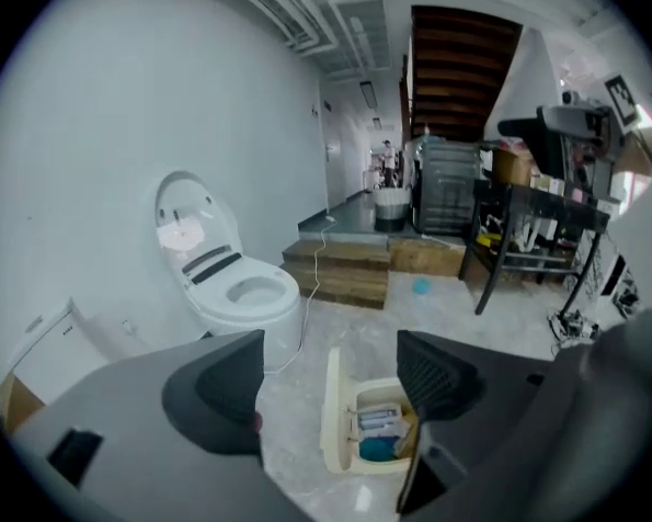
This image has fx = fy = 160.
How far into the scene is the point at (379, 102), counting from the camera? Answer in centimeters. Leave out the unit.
275.0
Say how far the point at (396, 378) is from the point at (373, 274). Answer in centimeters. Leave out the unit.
97.0
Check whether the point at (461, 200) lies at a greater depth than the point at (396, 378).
yep
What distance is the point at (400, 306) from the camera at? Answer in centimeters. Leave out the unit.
106.4
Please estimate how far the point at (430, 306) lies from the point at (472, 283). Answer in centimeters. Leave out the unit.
54.0
